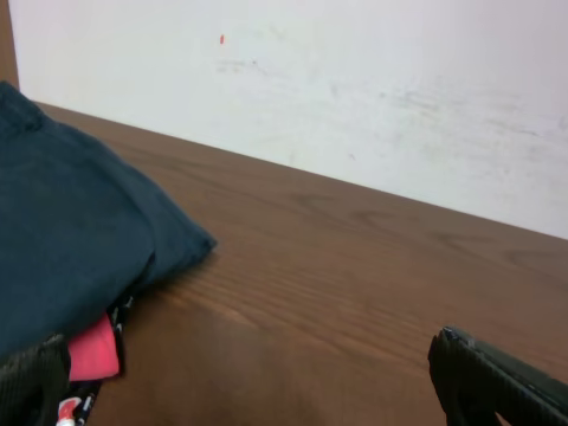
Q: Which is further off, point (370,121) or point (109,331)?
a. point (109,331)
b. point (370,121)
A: b.
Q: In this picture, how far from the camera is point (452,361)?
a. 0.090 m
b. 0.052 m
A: a.
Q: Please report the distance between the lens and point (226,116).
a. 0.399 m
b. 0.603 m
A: b.
